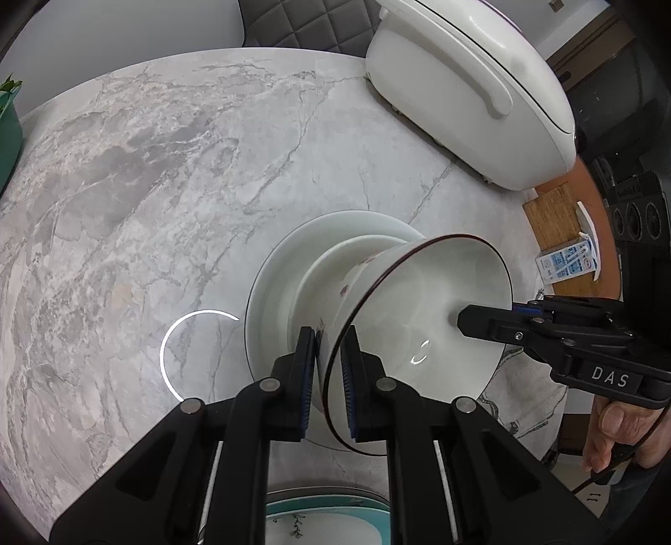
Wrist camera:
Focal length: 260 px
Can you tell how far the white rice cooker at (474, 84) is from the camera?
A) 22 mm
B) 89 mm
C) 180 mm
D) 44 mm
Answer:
C
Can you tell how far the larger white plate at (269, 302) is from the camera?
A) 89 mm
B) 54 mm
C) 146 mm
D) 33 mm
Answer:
C
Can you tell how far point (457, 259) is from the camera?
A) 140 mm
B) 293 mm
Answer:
A
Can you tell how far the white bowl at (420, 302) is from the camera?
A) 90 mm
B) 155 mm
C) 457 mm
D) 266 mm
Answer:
B
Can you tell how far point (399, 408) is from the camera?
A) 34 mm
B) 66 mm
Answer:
B
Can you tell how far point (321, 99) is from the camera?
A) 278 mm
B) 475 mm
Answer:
A
